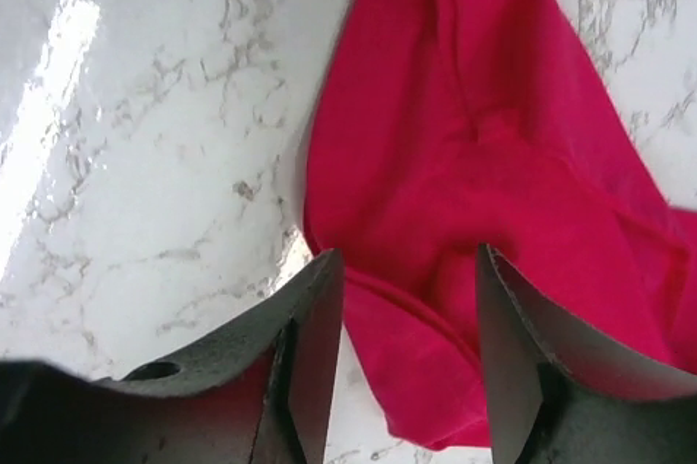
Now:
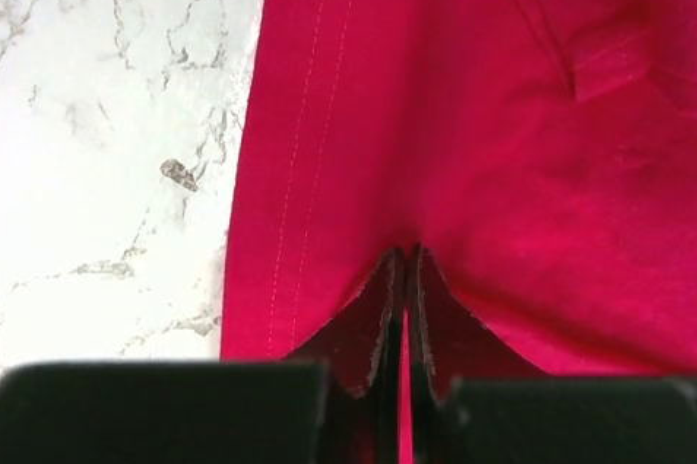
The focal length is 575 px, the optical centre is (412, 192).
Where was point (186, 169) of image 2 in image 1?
[248, 188]
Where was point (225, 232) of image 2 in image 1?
[267, 229]
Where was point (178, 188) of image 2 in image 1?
[242, 200]
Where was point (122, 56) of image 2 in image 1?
[221, 118]
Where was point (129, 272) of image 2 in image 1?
[197, 255]
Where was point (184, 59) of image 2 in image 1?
[260, 122]
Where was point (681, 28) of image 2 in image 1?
[519, 122]
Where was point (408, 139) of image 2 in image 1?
[383, 172]
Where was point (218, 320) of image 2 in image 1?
[250, 286]
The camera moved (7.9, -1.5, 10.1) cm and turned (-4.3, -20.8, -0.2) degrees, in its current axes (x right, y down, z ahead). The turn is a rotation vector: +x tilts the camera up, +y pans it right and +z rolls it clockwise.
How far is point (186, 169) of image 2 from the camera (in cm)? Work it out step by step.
Match in image 1: (248, 188)
Lens distortion: small
Corrected for the turn = (248, 188) rotated by (4.3, 20.8, 0.2) degrees = (461, 145)
Parallax in x = 461 - 186 = 275 px
Pixels from centre = 461 - 412 = 49 px
Depth = (focal length * move right - pixels from centre * move ahead) / parallax = (575 * 7.9 - 49 * 10.1) / 275 = (4542.5 - 494.9) / 275 = 4047.6 / 275 = 14.7 cm
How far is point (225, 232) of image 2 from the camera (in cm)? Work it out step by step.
Match in image 1: (267, 229)
Lens distortion: small
Corrected for the turn = (267, 229) rotated by (4.3, 20.8, 0.2) degrees = (479, 185)
Parallax in x = 479 - 225 = 254 px
Pixels from centre = 479 - 412 = 67 px
Depth = (focal length * move right - pixels from centre * move ahead) / parallax = (575 * 7.9 - 67 * 10.1) / 254 = (4542.5 - 676.7) / 254 = 3865.8 / 254 = 15.2 cm
